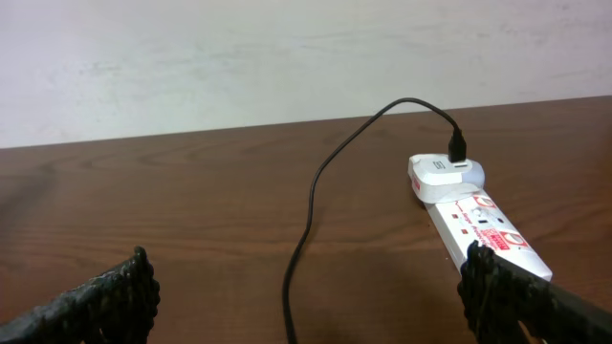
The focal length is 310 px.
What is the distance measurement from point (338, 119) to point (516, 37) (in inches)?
13.16

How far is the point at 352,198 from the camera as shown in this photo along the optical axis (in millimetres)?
394

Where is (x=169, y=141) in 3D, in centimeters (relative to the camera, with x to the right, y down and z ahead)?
(-25.8, -5.5, 59.7)

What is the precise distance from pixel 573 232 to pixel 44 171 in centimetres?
78.1

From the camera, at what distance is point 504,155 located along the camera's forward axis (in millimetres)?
435

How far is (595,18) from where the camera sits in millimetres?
508

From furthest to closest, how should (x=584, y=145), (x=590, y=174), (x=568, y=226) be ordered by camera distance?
(x=584, y=145) > (x=590, y=174) > (x=568, y=226)

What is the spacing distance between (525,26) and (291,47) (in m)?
0.397

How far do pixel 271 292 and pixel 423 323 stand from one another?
133 millimetres

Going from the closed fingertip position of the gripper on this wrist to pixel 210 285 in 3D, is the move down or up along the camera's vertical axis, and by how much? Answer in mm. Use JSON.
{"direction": "down", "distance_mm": 78}

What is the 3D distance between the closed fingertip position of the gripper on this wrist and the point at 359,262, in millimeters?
227

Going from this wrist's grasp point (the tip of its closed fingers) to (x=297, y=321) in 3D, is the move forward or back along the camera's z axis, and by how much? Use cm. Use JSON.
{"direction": "forward", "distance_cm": 16.6}

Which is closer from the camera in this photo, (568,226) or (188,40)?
(568,226)

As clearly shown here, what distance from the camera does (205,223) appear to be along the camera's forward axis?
384mm

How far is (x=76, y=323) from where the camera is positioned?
6.7 cm

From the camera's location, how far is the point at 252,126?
24.24 inches

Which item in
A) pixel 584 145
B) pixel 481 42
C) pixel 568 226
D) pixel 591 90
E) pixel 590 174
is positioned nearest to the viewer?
pixel 568 226

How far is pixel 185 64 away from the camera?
0.556m

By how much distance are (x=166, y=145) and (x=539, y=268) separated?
57.7 centimetres

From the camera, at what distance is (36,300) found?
310 millimetres

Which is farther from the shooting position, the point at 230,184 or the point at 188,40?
the point at 188,40

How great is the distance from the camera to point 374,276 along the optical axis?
0.291m

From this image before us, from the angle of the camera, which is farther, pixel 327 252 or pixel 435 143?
pixel 435 143

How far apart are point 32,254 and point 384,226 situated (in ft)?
1.376

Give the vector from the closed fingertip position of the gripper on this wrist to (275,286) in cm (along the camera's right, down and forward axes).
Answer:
(-2.6, 7.5, 19.9)

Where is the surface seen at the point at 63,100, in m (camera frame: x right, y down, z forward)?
(-0.467, -0.136, 0.598)

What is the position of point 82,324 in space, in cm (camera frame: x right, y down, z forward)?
(-4.9, 3.4, 6.8)
